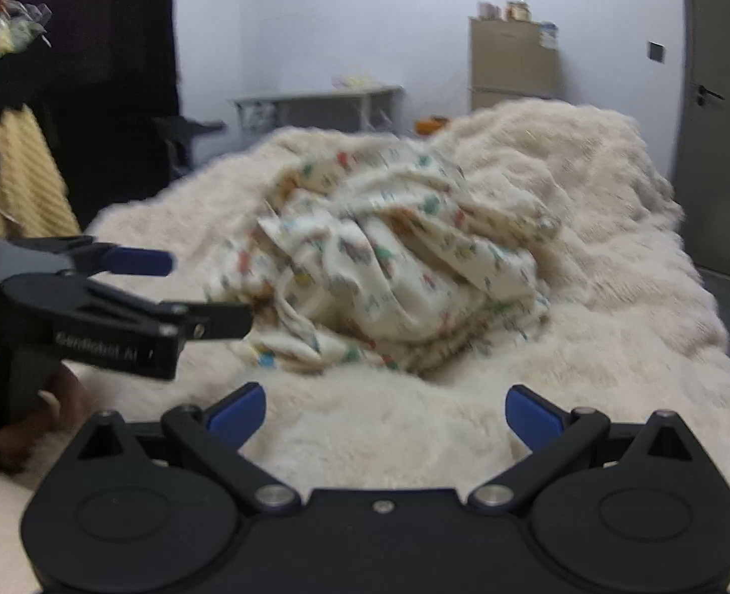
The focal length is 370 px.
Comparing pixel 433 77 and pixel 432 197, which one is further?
pixel 433 77

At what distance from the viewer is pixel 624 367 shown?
0.722 feet

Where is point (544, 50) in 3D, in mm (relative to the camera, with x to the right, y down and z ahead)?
(712, -1008, 1125)

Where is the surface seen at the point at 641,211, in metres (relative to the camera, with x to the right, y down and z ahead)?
(0.452, -0.143, 0.473)

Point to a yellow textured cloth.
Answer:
(26, 173)

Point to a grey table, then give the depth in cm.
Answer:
(323, 94), 171.9 cm

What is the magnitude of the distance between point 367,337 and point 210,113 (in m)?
2.59

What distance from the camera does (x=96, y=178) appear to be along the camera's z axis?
60.10 inches

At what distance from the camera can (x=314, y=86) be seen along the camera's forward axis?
2127 mm

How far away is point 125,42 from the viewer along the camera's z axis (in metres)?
1.42

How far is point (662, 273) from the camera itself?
33.8 cm

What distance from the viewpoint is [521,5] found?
1123 mm

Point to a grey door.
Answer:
(724, 123)

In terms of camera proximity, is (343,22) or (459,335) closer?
(459,335)

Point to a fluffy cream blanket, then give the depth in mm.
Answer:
(598, 324), 270 mm

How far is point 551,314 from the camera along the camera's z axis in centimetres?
29.2

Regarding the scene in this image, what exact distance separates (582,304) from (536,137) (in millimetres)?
416

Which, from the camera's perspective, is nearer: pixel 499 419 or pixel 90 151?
pixel 499 419

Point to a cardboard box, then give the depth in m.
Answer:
(513, 63), 1.223 m

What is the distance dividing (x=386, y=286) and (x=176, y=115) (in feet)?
7.75

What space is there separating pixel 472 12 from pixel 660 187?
154.2 cm

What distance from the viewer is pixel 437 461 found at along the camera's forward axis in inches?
5.35
